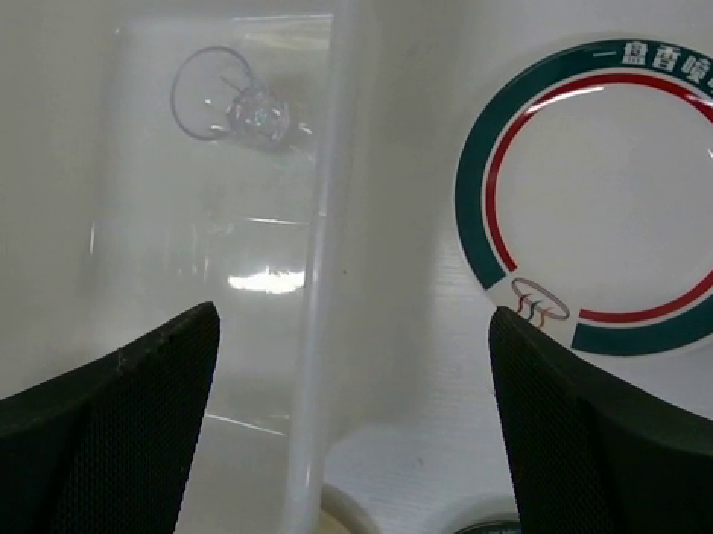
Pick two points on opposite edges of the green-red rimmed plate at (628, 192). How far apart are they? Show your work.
True size ≈ 19.7 cm
Edge pixels: (625, 38), (625, 356)
Size in the image = 356 − 38 = 318 px
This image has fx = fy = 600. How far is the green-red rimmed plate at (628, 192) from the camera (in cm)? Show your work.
Depth = focal length × true size ÷ size in the image = 600 × 19.7 ÷ 318 = 37.2 cm
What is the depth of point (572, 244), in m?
0.385
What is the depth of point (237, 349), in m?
0.459
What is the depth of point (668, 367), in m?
0.367
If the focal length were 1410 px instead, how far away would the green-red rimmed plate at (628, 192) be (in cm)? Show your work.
Depth = focal length × true size ÷ size in the image = 1410 × 19.7 ÷ 318 = 87.3 cm
